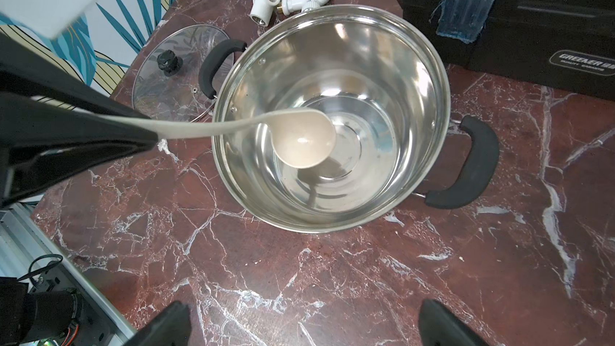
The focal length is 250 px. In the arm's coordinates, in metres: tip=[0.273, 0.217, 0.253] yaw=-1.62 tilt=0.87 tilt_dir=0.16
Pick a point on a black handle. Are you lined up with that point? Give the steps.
Black handle: pixel (228, 46)
Spot straight below the gripper: (348, 289)
Error right in the image ~ -0.130 m
Error up in the image ~ 0.279 m
Image right, in the arm's axes = (cos(yaw), sin(yaw)) = (cos(-1.62), sin(-1.62)) = (-0.049, -0.999)
Image up, in the arm's axes = (-sin(yaw), cos(yaw)) = (0.999, -0.049)
Move = error right * image right + error up * image up = -0.130 * (-0.049, -0.999) + 0.279 * (0.999, -0.049) = (0.285, 0.116) m
Goal = tip + move = (0.273, 0.217) + (0.285, 0.116) = (0.558, 0.333) m
Length of the move = sqrt(0.285**2 + 0.116**2) = 0.308 m
Lined up (within 0.02 m)? 0.308 >= 0.02, so no
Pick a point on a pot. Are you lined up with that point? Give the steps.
Pot: pixel (344, 60)
Spot straight below the gripper: (348, 289)
Error right in the image ~ 0.019 m
Error up in the image ~ 0.271 m
Image right, in the arm's axes = (cos(yaw), sin(yaw)) = (cos(-1.62), sin(-1.62)) = (-0.049, -0.999)
Image up, in the arm's axes = (-sin(yaw), cos(yaw)) = (0.999, -0.049)
Move = error right * image right + error up * image up = 0.019 * (-0.049, -0.999) + 0.271 * (0.999, -0.049) = (0.270, -0.032) m
Goal = tip + move = (0.273, 0.217) + (0.270, -0.032) = (0.543, 0.185) m
Length of the move = sqrt(0.270**2 + (-0.032)**2) = 0.272 m
Lined up (within 0.02 m)? 0.272 >= 0.02, so no
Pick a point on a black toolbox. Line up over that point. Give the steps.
Black toolbox: pixel (567, 34)
Spot straight below the gripper: (348, 289)
Error right in the image ~ 0.243 m
Error up in the image ~ 0.228 m
Image right, in the arm's axes = (cos(yaw), sin(yaw)) = (cos(-1.62), sin(-1.62)) = (-0.049, -0.999)
Image up, in the arm's axes = (-sin(yaw), cos(yaw)) = (0.999, -0.049)
Move = error right * image right + error up * image up = 0.243 * (-0.049, -0.999) + 0.228 * (0.999, -0.049) = (0.216, -0.254) m
Goal = tip + move = (0.273, 0.217) + (0.216, -0.254) = (0.489, -0.037) m
Length of the move = sqrt(0.216**2 + (-0.254)**2) = 0.333 m
Lined up already (within 0.02 m)? 0.333 >= 0.02, so no
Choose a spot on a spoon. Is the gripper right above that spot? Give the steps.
Spoon: pixel (303, 133)
Spot straight below the gripper: (348, 289)
Error right in the image ~ -0.041 m
Error up in the image ~ 0.175 m
Image right, in the arm's axes = (cos(yaw), sin(yaw)) = (cos(-1.62), sin(-1.62)) = (-0.049, -0.999)
Image up, in the arm's axes = (-sin(yaw), cos(yaw)) = (0.999, -0.049)
Move = error right * image right + error up * image up = -0.041 * (-0.049, -0.999) + 0.175 * (0.999, -0.049) = (0.177, 0.032) m
Goal = tip + move = (0.273, 0.217) + (0.177, 0.032) = (0.450, 0.249) m
Length of the move = sqrt(0.177**2 + 0.032**2) = 0.180 m
Lined up (within 0.02 m)? 0.180 >= 0.02, so no
